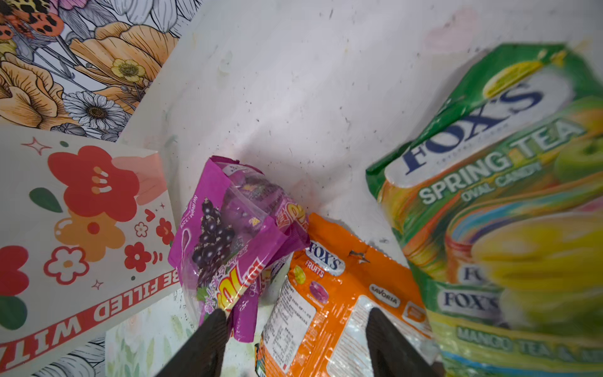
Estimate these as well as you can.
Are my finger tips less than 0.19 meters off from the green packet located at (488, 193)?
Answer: yes
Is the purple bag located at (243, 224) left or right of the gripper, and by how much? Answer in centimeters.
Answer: 4.0 centimeters left
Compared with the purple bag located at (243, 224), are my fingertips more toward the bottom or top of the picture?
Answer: bottom
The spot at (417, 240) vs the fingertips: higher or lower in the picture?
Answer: higher
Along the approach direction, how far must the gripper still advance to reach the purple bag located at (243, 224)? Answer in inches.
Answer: 3.4 inches
